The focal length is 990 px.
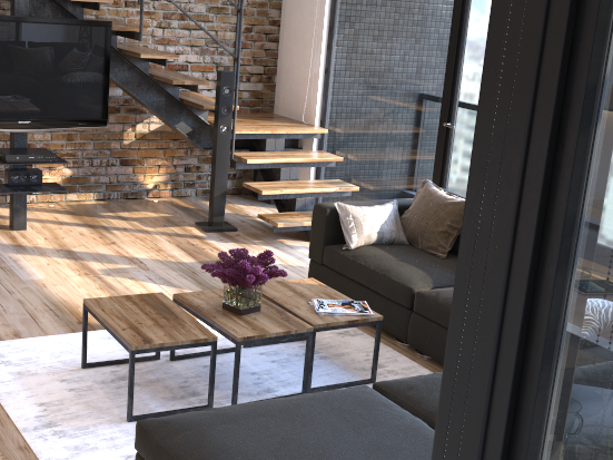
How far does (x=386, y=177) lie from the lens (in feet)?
25.0

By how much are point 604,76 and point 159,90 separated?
22.3 ft

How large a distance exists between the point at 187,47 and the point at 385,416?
5.33 m

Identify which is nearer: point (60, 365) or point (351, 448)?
point (351, 448)

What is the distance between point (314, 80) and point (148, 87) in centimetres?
143

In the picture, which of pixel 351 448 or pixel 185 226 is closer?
pixel 351 448

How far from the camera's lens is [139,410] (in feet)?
14.1

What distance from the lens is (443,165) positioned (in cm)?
703

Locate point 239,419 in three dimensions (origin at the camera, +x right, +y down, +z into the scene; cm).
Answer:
(-24, 67, 345)

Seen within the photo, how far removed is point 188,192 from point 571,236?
7.53 meters

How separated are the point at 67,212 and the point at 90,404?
365 cm

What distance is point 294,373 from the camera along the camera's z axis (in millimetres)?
4886

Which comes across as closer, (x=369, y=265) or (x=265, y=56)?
(x=369, y=265)

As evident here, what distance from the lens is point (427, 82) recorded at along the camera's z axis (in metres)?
7.13

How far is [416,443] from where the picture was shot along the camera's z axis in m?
3.41

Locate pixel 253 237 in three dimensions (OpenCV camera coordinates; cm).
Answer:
(-40, 6, 746)

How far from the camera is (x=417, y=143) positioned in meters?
7.27

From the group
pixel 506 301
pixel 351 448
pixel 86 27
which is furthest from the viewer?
pixel 86 27

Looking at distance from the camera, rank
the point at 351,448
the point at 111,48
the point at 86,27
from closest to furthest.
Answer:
1. the point at 351,448
2. the point at 86,27
3. the point at 111,48

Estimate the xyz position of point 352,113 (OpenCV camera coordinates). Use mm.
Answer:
(365, -936, 7960)

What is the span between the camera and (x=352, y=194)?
802 centimetres

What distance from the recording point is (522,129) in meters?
1.25

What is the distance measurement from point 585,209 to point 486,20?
18.4 feet
